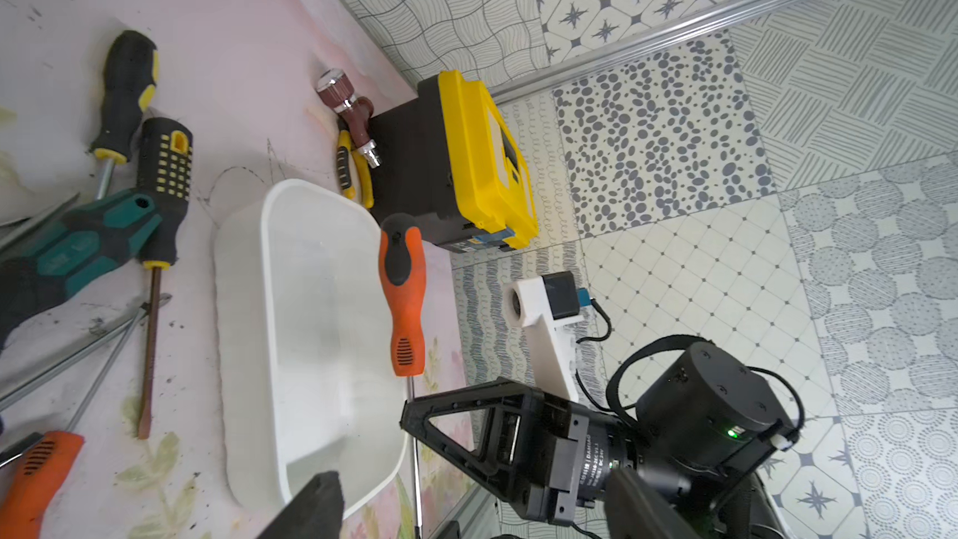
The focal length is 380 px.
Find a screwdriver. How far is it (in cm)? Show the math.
Pixel: (163, 178)
Edges: (148, 434), (167, 118)
Apparent size = sqrt((167 - 148)**2 + (434 - 118)**2) = 317 px
Real size ~ 18.7 cm
Depth = focal length * real size / apparent size = 380 * 18.7 / 317 = 22.4 cm
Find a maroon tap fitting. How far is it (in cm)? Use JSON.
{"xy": [334, 87], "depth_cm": 43.1}
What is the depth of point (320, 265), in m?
0.39
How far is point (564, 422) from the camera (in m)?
0.23
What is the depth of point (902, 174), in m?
0.60
